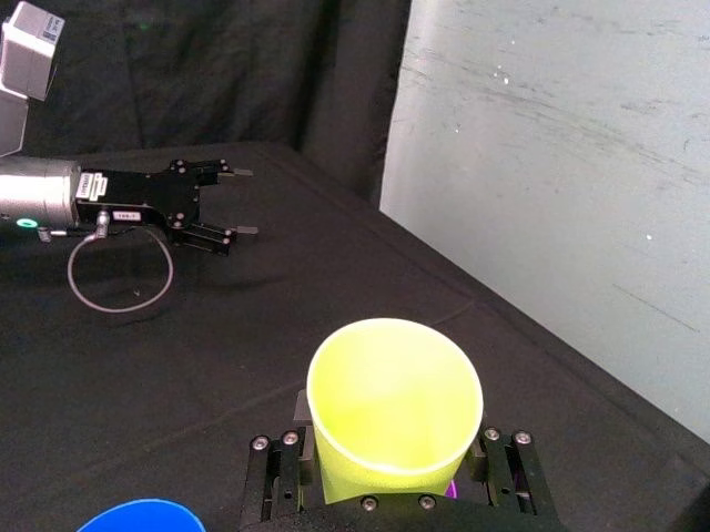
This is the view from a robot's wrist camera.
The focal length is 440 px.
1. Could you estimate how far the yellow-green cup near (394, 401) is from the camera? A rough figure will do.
7 inches
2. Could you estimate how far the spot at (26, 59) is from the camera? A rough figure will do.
10 inches
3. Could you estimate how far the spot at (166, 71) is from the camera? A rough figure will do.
28 inches
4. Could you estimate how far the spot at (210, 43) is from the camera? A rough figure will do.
28 inches
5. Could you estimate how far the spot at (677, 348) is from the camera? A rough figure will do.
24 inches
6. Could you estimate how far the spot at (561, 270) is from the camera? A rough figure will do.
29 inches
